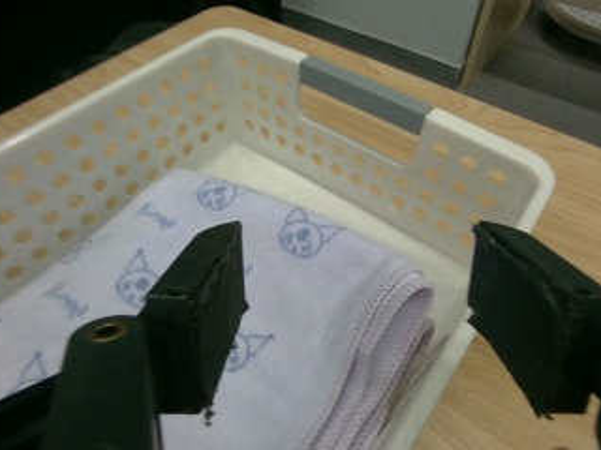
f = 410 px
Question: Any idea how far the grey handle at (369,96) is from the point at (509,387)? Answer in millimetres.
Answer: 161 millimeters.

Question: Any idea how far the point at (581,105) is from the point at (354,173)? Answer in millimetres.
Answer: 1331 millimeters.

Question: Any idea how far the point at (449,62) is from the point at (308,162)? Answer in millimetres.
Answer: 1209 millimeters.

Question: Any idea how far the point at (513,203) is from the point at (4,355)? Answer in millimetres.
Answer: 233 millimeters.

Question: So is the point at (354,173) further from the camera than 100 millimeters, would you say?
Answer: Yes.

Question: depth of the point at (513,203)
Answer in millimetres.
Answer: 184 millimeters.

